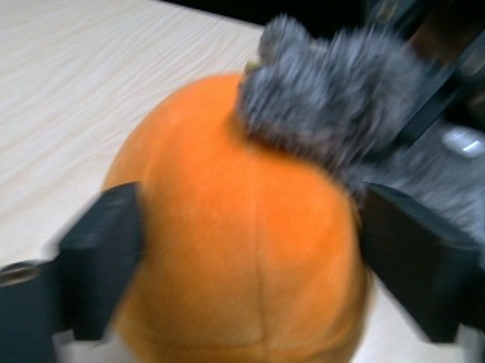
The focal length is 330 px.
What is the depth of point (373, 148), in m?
0.10
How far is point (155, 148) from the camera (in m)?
0.09
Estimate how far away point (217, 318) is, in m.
0.07
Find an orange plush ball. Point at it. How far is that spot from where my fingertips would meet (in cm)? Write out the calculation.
Where the fingertips would meet: pixel (249, 203), depth ≈ 11.4 cm
Orange plush ball: pixel (249, 291), depth ≈ 7.4 cm
Ahead = object depth − fingertip depth = 7.4 − 11.4 = -4.0 cm
Right of the fingertips ≈ -0.3 cm
Down from the fingertips ≈ 1.7 cm
Total distance = √(ahead² + right² + down²) = √((-4.0)² + (-0.3)² + 1.7²) = 4.4 cm
